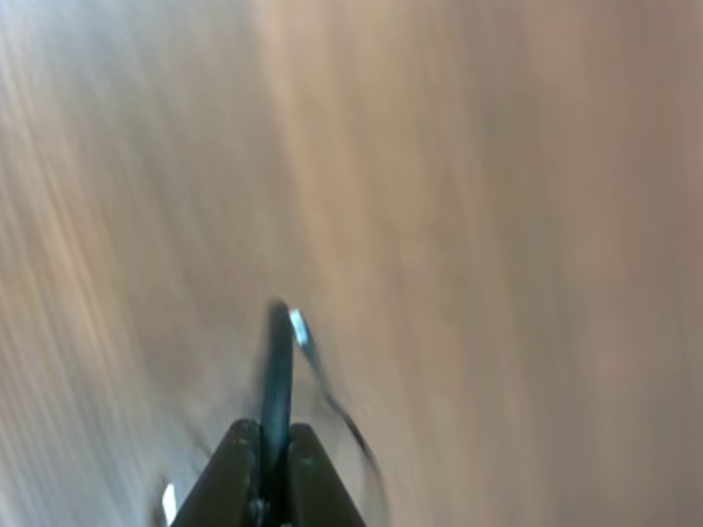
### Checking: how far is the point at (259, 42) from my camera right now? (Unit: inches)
Around 13.8 inches.

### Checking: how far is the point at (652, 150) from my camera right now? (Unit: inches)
Around 19.4 inches.

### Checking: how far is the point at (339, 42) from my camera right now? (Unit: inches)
Around 14.6 inches.

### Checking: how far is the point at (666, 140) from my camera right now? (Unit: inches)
Around 19.5 inches.

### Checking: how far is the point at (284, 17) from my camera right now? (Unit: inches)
Around 13.9 inches.

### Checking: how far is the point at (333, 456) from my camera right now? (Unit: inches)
Around 16.8 inches.

